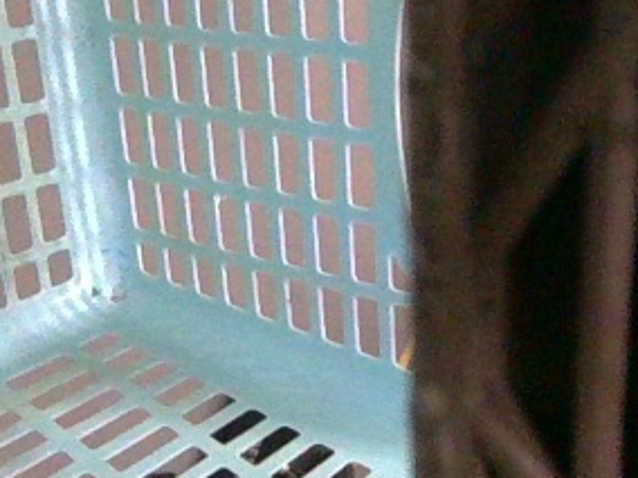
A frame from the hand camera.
Straight-line distance, the spot at (52, 463) to the spot at (124, 247)?
a: 9.7 cm
b: 17.0 cm
a
Which is at a greater distance from the camera, the spot at (52, 463) or the spot at (48, 173)?
a: the spot at (48, 173)
b: the spot at (52, 463)
a
The spot at (124, 247) is further than the spot at (216, 79) by how much?
a: 3.9 cm
b: 10.8 cm
c: 17.9 cm
d: 6.5 cm
d
For this image, determine the depth of the spot at (120, 86).
a: 34.5 cm
b: 17.6 cm
c: 9.0 cm
a
What's the as-the-crow-flies distance from the spot at (156, 200) to the spot at (120, 86)?
a: 8.8 cm
b: 4.5 cm
b
What's the depth to the spot at (210, 120)?
a: 32.0 cm
b: 18.6 cm
a
Quick one: depth of the spot at (156, 200)?
a: 7.0 cm
b: 12.0 cm
c: 20.7 cm
d: 35.6 cm
d
